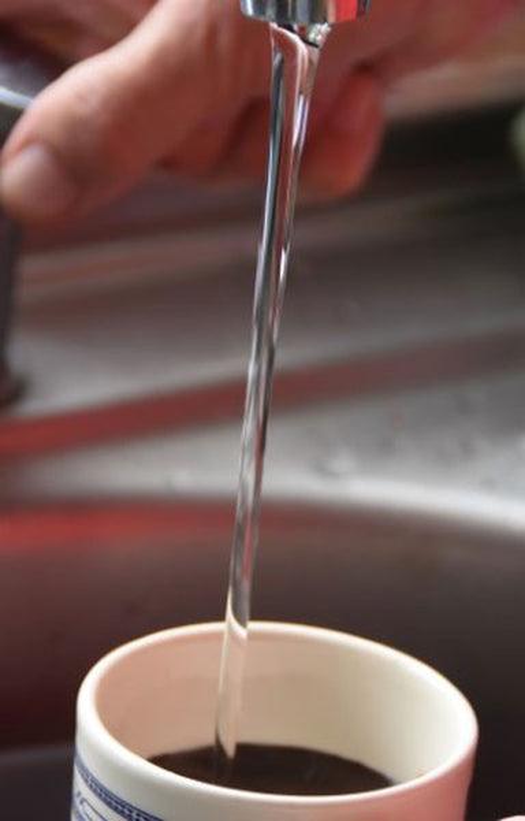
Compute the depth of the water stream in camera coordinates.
569mm
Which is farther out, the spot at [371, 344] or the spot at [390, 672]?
The spot at [371, 344]
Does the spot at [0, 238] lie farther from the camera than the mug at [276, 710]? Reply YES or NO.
YES
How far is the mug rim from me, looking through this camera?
511mm
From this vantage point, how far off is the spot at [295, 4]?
520mm
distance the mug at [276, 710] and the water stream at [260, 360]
77mm
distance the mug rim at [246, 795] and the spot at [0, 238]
259mm
